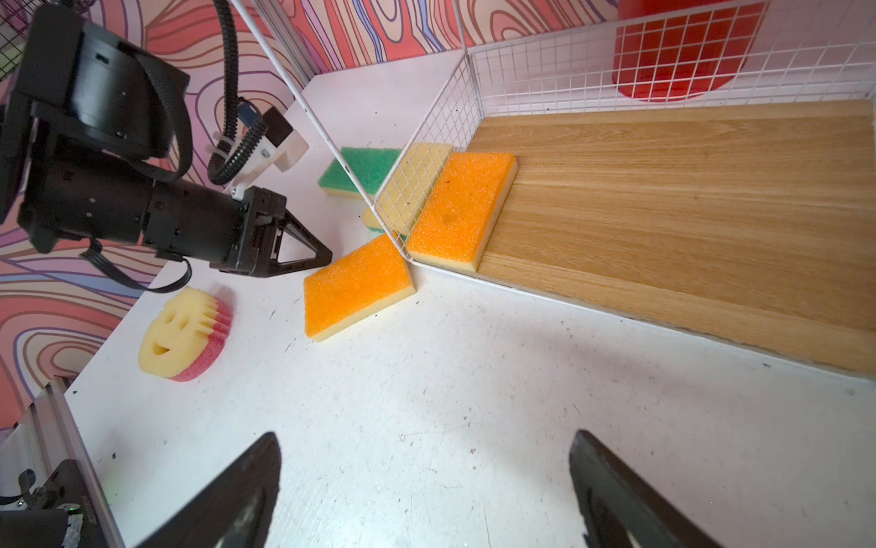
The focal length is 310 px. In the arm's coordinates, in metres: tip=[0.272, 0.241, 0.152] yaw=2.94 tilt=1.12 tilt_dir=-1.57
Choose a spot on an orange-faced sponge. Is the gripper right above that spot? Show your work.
Orange-faced sponge: at (366, 282)
Where the gripper would land: (499, 475)
Gap right in the image ~ -0.102 m
Gap up in the image ~ 0.155 m
Image right, in the arm's axes = (cos(yaw), sin(yaw)) = (cos(2.94), sin(2.94)) = (-0.980, 0.200)
Image up, in the arm's axes = (-sin(yaw), cos(yaw)) = (-0.200, -0.980)
Move = gap right * image right + gap up * image up = -0.102 * (-0.980, 0.200) + 0.155 * (-0.200, -0.980) = (0.069, -0.172) m
New position = tip + move = (0.272, 0.241) + (0.069, -0.172) = (0.341, 0.069) m
Distance to move = sqrt(0.069**2 + (-0.172)**2) = 0.185 m
Lined up (within 0.02 m)? 0.185 >= 0.02, so no
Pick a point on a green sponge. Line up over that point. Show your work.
Green sponge: at (339, 185)
Where the gripper would land: (499, 475)
Gap right in the image ~ -0.157 m
Gap up in the image ~ 0.310 m
Image right, in the arm's axes = (cos(yaw), sin(yaw)) = (cos(2.94), sin(2.94)) = (-0.980, 0.200)
Image up, in the arm's axes = (-sin(yaw), cos(yaw)) = (-0.200, -0.980)
Move = gap right * image right + gap up * image up = -0.157 * (-0.980, 0.200) + 0.310 * (-0.200, -0.980) = (0.092, -0.335) m
New position = tip + move = (0.272, 0.241) + (0.092, -0.335) = (0.364, -0.094) m
Distance to move = sqrt(0.092**2 + (-0.335)**2) = 0.347 m
Lined up before the move (within 0.02 m)? 0.347 >= 0.02, so no
